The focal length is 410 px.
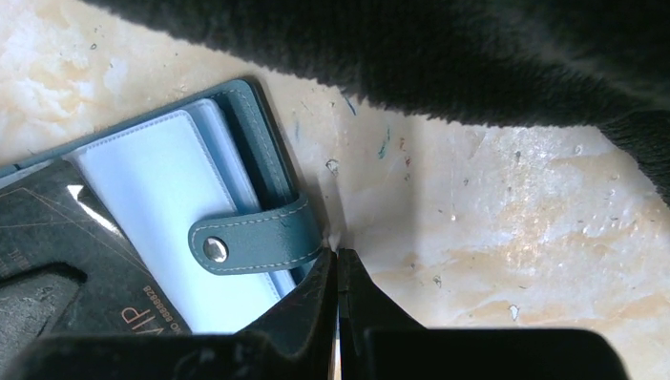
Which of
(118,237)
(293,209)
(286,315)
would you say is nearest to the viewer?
(286,315)

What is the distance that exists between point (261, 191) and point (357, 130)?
3.9cm

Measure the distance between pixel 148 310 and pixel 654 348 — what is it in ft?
0.62

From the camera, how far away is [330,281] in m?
0.11

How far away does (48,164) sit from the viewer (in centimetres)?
15.5

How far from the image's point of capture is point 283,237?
0.13 m

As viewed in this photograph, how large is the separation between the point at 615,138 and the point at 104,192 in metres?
0.17

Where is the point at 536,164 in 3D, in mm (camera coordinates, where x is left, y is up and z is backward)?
(-64, 8, -129)

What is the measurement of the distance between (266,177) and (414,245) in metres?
0.06

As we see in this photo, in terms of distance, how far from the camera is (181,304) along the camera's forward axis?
6.39 inches

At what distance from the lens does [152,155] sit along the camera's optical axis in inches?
5.64

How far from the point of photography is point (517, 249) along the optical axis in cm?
13.9

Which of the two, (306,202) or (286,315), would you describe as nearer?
(286,315)

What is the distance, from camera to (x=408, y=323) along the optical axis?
0.08 metres

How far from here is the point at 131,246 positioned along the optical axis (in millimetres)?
159

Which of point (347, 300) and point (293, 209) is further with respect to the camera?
point (293, 209)

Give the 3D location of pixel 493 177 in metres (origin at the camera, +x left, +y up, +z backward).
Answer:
(-0.052, 0.004, -0.133)

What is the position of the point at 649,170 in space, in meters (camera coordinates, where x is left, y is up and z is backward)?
(-0.084, 0.005, -0.106)

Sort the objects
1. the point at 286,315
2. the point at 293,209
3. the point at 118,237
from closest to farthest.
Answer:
the point at 286,315
the point at 293,209
the point at 118,237

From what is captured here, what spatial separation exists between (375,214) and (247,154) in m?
0.05

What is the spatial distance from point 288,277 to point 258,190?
32 millimetres

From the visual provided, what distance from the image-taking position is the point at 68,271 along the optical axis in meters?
0.16

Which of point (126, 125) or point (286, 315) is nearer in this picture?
point (286, 315)
